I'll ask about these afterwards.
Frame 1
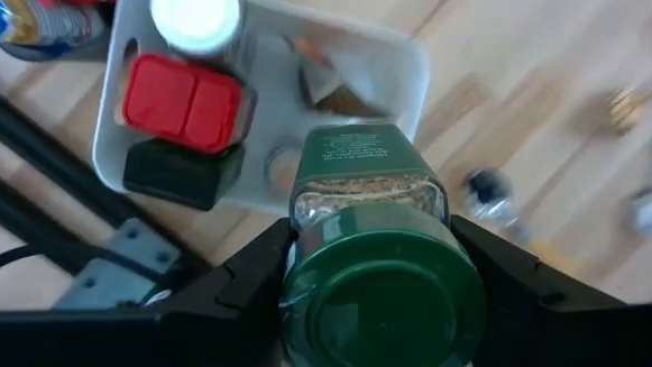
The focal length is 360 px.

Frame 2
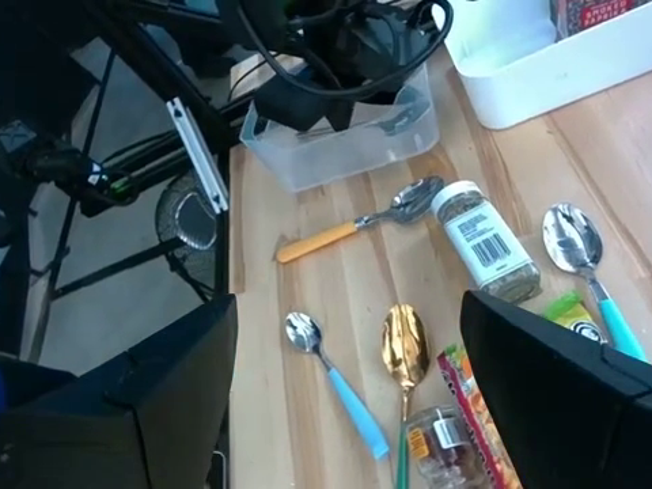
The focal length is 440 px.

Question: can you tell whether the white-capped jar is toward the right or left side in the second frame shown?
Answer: right

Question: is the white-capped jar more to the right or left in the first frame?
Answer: left

